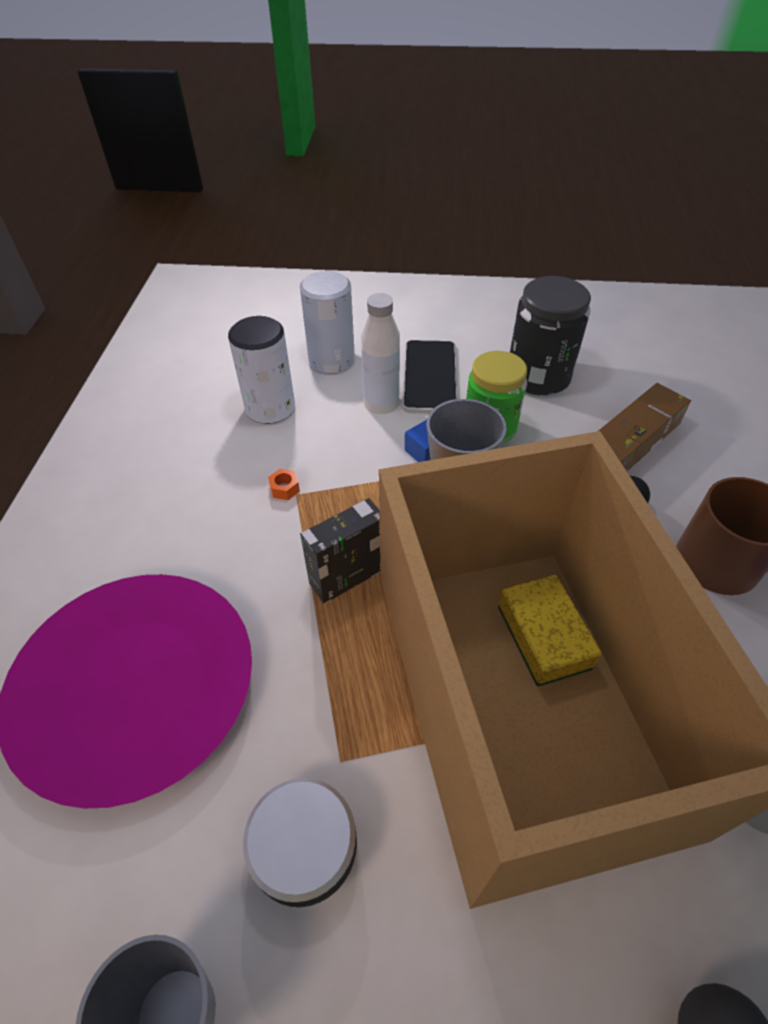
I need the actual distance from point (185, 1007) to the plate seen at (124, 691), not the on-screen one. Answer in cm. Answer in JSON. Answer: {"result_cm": 25.0}
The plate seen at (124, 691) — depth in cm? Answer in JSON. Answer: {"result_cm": 57.7}
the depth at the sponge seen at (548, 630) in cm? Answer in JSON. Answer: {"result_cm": 57.7}
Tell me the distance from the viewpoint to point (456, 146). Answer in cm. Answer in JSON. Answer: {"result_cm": 297.1}
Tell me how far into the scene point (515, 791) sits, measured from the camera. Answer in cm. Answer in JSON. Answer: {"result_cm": 52.0}
